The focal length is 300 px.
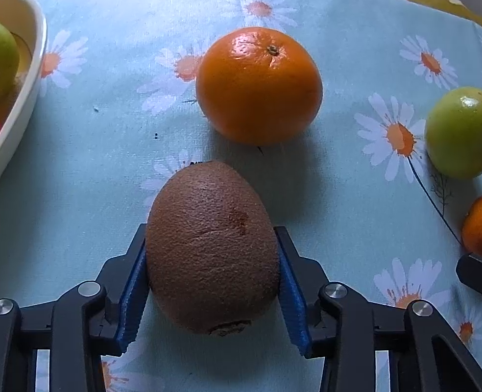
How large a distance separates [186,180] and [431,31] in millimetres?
269

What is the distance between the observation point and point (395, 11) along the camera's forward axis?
0.214 m

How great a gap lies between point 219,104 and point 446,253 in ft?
0.490

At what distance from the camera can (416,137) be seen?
16.6 centimetres

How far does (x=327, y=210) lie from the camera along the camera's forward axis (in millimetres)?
144

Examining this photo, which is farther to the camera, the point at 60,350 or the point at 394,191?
the point at 394,191

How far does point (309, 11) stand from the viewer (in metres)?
0.193

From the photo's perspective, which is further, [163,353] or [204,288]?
[163,353]

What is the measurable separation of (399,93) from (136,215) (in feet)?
0.586

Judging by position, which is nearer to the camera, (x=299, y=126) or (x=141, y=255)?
(x=141, y=255)

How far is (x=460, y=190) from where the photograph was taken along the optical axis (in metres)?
0.158

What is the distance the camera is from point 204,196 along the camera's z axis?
0.332ft

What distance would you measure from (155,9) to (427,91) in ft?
0.679

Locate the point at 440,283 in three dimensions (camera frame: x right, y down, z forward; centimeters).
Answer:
(11.2, 5.3, 13.8)

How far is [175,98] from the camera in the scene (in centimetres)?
15.4

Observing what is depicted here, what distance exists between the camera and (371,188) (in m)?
0.151

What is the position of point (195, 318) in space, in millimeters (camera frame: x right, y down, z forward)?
(-14, 41, 94)
